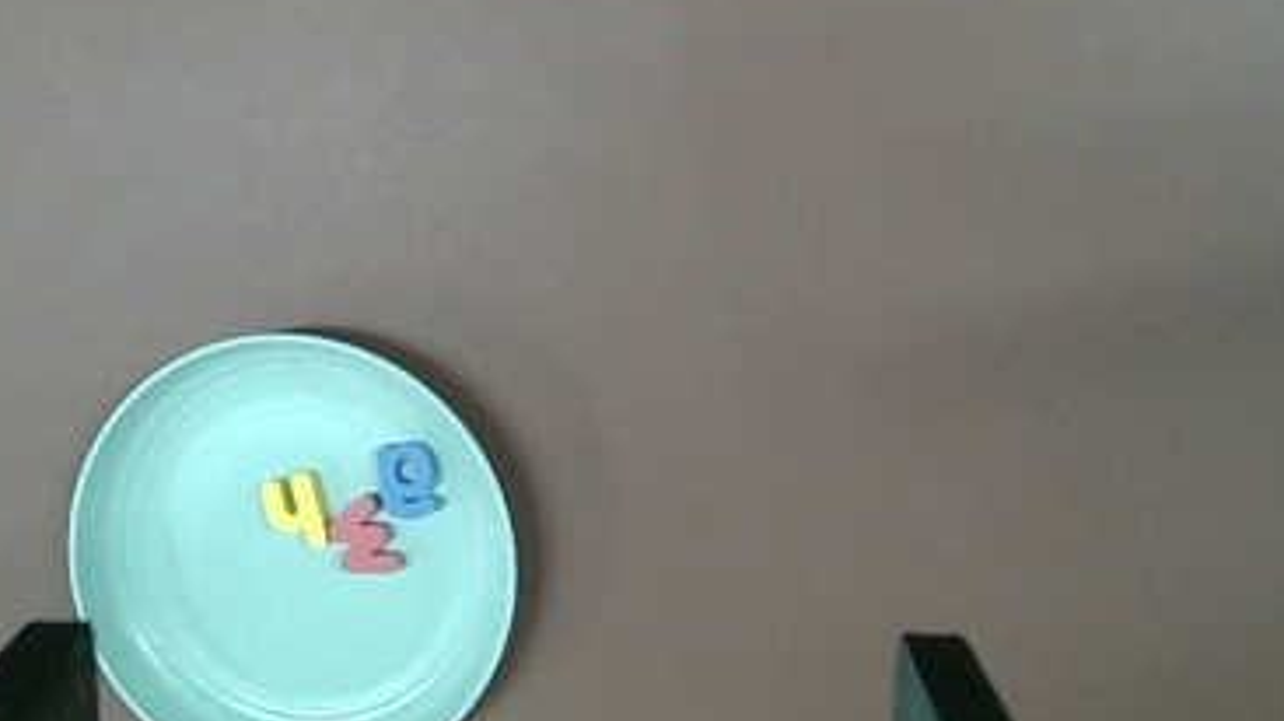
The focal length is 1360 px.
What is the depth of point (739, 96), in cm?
57.4
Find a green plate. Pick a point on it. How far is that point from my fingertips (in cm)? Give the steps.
Where the fingertips would meet: pixel (499, 703), depth ≈ 16.4 cm
Green plate: pixel (288, 666), depth ≈ 60.5 cm
Ahead = object depth - fingertip depth = 60.5 - 16.4 = 44.1 cm
Right of the fingertips ≈ -12.2 cm
Down from the fingertips ≈ 15.1 cm
Distance = √(ahead² + right² + down²) = √(44.1² + (-12.2)² + 15.1²) = 48.2 cm
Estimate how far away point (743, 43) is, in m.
0.573
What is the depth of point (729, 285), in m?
0.579
